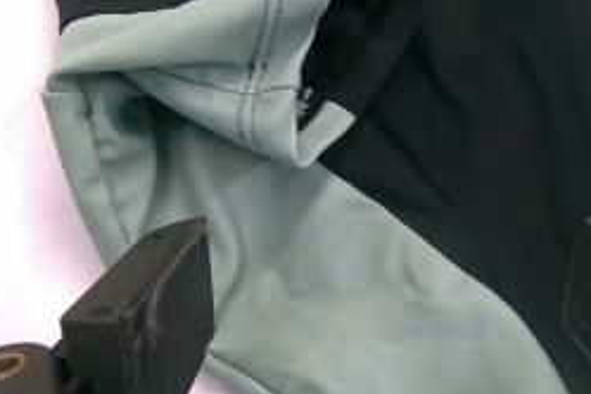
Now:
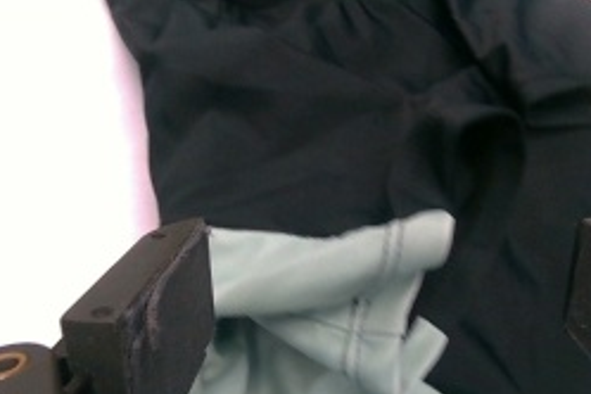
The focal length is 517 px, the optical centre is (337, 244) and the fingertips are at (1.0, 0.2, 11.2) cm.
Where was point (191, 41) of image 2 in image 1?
out of view
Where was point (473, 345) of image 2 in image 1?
[388, 142]
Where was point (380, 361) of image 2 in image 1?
[274, 115]
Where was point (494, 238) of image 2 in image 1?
[403, 28]
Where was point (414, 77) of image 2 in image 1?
out of view
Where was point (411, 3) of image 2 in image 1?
out of view
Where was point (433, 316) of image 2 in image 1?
[341, 98]
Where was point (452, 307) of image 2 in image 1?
[360, 90]
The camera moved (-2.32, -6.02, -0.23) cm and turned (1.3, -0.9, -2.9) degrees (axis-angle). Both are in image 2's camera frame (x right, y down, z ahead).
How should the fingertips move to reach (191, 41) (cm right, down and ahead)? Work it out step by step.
In image 1: out of view, so can't triangulate
Estimated depth ≈ 18.2 cm
Right of the camera = (x - centre x) × depth / focal length = (191 - 337) × 18.2 / 517 = -5.1 cm
Down from the camera = (y - centre y) × depth / focal length = (41 - 244) × 18.2 / 517 = -7.1 cm
Offset = (right, down, depth) - fingertips = (-5.1, -7.1, 18.2) - (1.0, 0.2, 11.2) = (-6.1, -7.3, 7.0) cm
Between the fingers? no
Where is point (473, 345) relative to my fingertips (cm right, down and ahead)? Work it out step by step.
In image 1: (388, 142)
Lens distortion: small
Without the rotation = (388, 142) rotated by (-1.3, 0.9, 2.9) degrees = (401, 157)
Parallax in y = 157 - 345 = -188 px
Pixels from centre = 157 - 244 = -87 px
Depth = (focal length × move down - pixels from centre × move ahead) / parallax = (517 × (-6.02) - (-87) × (-0.23)) / (-188) = (-3112.34 - 20.01) / (-188) = -3132.35 / (-188) = 16.7 cm
Right of the camera = (x - centre x) × depth / focal length = (473 - 337) × 16.7 / 517 = 4.4 cm
Down from the camera = (y - centre y) × depth / focal length = (345 - 244) × 16.7 / 517 = 3.3 cm
Offset = (right, down, depth) - fingertips = (4.4, 3.3, 16.7) - (1.0, 0.2, 11.2) = (3.4, 3.1, 5.5) cm
Between the fingers? no
